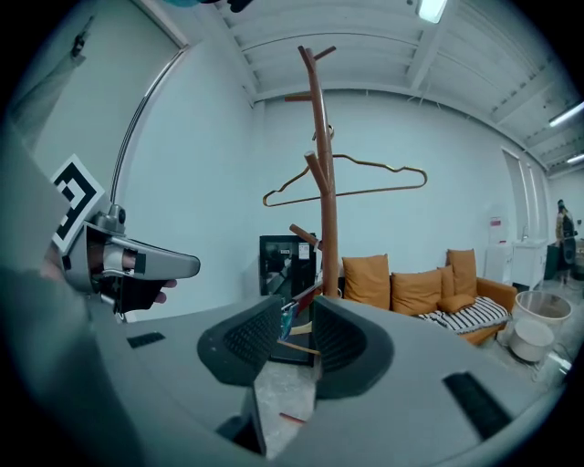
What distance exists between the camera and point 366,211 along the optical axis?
1163 mm

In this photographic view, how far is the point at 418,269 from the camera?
3.388ft

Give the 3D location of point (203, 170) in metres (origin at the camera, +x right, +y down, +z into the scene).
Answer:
(-0.617, -0.397, 0.778)

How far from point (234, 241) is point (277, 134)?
4.058ft

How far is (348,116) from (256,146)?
107.6cm

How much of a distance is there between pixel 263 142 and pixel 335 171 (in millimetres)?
872

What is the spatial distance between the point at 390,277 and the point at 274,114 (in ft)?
7.018

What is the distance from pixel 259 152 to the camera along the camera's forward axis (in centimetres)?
138.9

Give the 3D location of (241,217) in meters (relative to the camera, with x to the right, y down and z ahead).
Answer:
(-0.508, -0.113, 1.240)

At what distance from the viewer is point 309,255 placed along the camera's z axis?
0.865m

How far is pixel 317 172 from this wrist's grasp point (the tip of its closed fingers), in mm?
196

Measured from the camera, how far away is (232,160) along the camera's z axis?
1.090m

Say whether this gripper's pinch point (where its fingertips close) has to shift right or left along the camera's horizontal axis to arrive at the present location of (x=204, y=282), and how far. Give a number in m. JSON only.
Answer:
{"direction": "left", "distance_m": 0.586}

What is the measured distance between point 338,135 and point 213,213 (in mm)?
1382

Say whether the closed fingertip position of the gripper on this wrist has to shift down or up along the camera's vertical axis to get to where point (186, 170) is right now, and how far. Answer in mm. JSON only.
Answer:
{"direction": "up", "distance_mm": 404}

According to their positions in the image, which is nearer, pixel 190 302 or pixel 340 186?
pixel 190 302

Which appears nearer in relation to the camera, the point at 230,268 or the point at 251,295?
the point at 230,268

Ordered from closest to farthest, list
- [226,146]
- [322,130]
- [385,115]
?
1. [322,130]
2. [226,146]
3. [385,115]

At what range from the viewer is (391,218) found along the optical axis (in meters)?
1.112

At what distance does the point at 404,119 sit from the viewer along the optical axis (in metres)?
1.077

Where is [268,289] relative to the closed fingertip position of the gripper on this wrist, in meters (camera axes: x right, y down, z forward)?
(-0.180, 0.368, 0.804)

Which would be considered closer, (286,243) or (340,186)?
(286,243)

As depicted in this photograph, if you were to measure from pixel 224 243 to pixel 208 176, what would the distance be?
1.662 ft

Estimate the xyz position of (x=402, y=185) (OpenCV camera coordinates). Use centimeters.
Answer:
(102.9, -42.2, 109.4)

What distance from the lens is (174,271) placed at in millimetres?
115

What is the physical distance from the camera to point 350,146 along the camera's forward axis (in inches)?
47.35

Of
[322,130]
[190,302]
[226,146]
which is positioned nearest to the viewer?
[322,130]
